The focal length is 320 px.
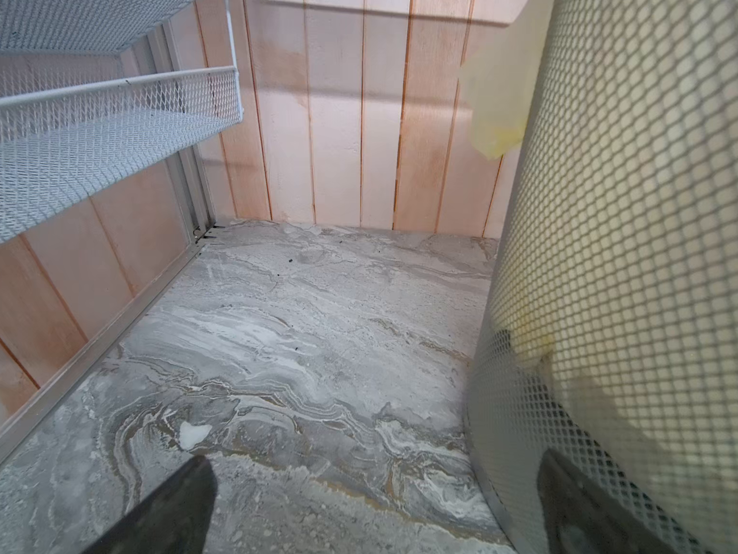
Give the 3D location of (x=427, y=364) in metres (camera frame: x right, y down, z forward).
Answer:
(0.051, 0.071, 0.275)

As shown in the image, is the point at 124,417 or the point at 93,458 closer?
the point at 93,458

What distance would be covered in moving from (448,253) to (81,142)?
359 millimetres

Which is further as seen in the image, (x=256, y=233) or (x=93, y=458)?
(x=256, y=233)

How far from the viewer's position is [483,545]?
0.17 m

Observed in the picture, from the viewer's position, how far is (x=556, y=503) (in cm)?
8.1

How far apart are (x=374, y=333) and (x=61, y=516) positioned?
0.745 ft

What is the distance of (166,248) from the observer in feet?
1.43

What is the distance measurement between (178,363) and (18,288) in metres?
0.15

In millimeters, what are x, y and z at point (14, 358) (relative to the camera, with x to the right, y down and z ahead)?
(-298, 64, 278)

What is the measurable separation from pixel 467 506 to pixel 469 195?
35.3cm

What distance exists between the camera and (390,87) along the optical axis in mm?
397

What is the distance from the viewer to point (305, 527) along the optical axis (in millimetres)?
179

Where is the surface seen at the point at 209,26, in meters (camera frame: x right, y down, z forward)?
(-0.181, -0.266, 0.378)

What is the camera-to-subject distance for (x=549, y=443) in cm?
20.3

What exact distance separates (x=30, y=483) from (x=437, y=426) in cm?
25.3

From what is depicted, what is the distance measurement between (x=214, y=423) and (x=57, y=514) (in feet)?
0.28

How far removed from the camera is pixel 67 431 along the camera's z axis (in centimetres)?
21.9

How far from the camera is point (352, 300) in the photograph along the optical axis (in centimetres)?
33.9

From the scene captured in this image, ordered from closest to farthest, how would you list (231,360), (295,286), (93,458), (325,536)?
(325,536)
(93,458)
(231,360)
(295,286)

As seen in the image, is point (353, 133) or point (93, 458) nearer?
point (93, 458)

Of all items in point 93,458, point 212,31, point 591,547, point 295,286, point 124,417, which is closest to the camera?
point 591,547

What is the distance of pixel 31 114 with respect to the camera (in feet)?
0.48
